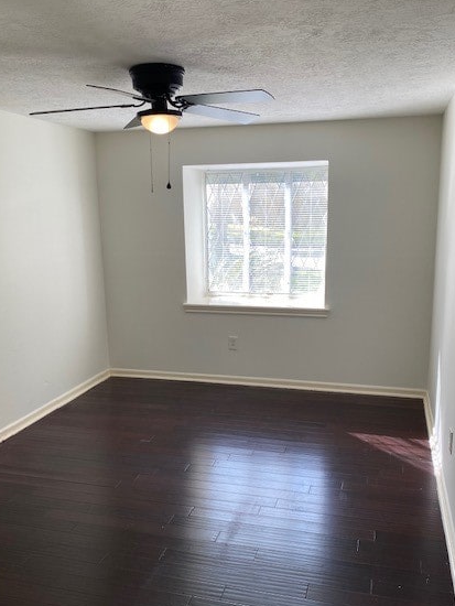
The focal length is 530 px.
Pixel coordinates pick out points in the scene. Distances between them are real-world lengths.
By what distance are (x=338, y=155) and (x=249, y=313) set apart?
158cm

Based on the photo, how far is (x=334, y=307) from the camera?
4.66 m

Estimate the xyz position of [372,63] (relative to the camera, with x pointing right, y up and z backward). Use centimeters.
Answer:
(72, 119, -265)

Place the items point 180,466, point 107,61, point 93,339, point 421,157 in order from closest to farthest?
point 107,61, point 180,466, point 421,157, point 93,339

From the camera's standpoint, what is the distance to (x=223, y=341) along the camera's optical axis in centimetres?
503

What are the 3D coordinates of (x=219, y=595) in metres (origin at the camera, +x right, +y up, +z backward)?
(-0.03, -1.25, -2.22)

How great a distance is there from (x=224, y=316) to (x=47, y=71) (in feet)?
8.93

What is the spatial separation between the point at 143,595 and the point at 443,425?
1.96m

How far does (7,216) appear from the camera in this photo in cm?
392

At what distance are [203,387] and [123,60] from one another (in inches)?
122

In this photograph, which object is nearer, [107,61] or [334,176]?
[107,61]

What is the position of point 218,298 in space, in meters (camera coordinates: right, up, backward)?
(-0.09, 0.05, -5.26)

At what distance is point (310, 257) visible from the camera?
4891mm

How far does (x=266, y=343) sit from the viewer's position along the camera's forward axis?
4.91 meters

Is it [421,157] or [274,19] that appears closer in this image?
[274,19]

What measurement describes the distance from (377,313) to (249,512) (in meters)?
2.33

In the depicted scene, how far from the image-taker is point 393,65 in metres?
2.71

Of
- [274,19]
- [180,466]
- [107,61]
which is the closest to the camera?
[274,19]

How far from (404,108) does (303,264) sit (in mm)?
1600

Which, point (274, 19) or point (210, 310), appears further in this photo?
point (210, 310)

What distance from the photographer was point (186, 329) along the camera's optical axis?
16.7 ft

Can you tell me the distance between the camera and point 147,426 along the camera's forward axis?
4.05m

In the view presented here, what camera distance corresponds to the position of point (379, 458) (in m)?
3.42
